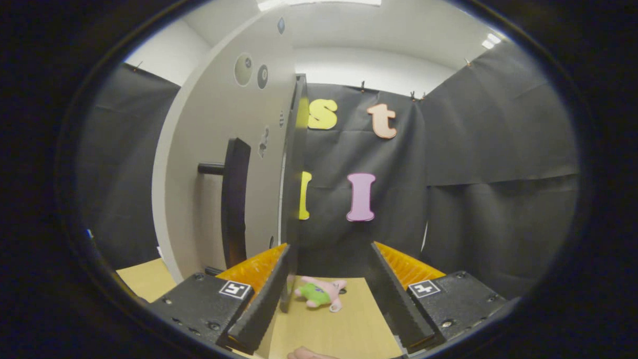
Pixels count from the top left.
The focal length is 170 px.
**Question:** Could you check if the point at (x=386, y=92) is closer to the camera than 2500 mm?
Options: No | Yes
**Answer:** Yes

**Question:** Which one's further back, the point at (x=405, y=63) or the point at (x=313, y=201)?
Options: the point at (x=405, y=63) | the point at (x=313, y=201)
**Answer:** the point at (x=405, y=63)

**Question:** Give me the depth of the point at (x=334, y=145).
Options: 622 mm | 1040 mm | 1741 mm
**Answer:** 1040 mm

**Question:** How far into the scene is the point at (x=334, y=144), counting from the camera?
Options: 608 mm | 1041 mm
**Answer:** 1041 mm

